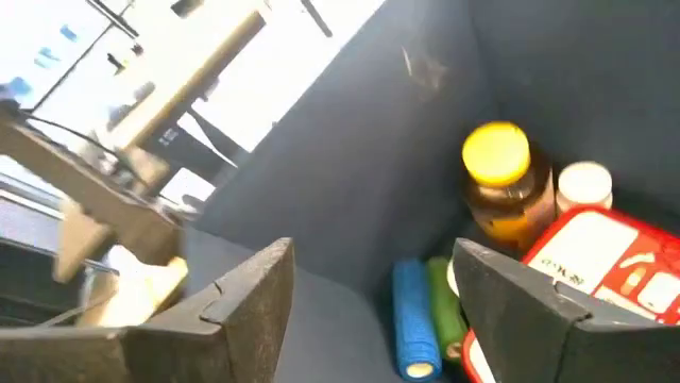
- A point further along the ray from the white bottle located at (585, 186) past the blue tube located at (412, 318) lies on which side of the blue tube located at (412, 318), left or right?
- left
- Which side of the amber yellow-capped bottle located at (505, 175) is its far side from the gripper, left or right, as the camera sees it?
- right
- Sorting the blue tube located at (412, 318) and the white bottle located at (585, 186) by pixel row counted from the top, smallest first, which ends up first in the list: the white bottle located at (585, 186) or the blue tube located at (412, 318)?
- the white bottle
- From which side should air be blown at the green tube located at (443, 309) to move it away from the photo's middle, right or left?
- left
